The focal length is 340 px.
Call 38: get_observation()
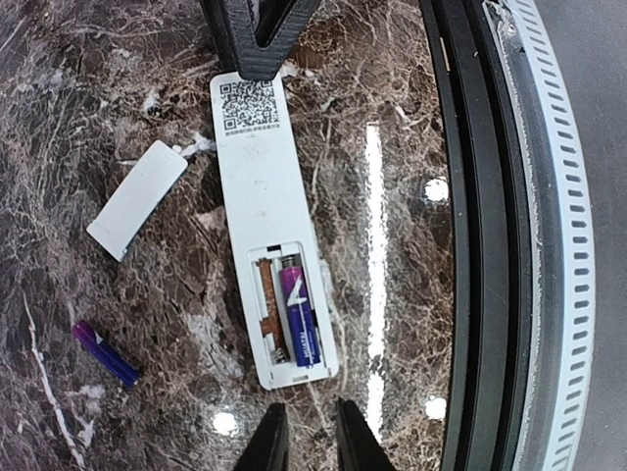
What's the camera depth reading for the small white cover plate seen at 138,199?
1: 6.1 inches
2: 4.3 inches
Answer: 1: 6.1 inches
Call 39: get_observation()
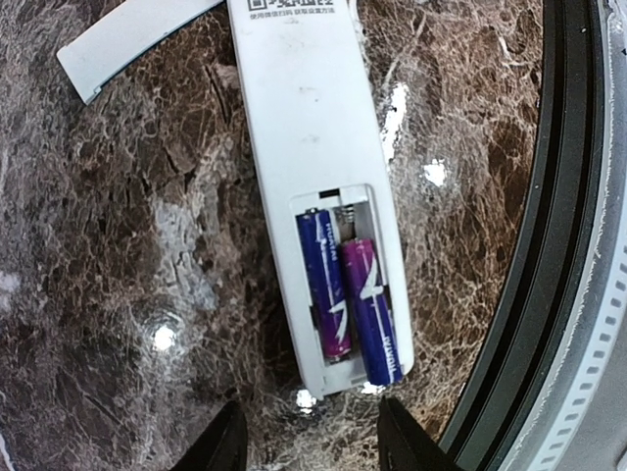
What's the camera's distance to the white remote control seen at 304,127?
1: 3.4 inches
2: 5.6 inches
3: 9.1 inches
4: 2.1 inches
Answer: 1: 3.4 inches
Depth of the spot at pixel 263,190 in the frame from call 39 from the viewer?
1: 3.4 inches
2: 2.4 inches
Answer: 1: 3.4 inches
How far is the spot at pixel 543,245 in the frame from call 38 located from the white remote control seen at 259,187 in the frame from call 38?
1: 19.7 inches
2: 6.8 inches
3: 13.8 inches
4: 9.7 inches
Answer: 2: 6.8 inches
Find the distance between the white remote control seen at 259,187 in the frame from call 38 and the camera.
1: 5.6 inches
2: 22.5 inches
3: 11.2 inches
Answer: 1: 5.6 inches
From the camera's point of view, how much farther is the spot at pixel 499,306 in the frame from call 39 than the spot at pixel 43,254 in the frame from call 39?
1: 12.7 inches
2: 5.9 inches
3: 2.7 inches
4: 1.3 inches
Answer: 4: 1.3 inches
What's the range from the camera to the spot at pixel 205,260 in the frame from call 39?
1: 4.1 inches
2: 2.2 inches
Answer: 1: 4.1 inches
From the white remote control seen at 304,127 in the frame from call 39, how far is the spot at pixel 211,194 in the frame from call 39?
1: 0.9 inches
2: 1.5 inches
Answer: 2: 1.5 inches
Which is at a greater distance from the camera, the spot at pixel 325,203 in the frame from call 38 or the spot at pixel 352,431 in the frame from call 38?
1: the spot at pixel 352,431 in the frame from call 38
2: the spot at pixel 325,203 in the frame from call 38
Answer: 2: the spot at pixel 325,203 in the frame from call 38
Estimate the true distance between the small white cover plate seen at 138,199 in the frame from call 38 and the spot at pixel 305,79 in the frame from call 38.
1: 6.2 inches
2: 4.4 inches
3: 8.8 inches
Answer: 2: 4.4 inches
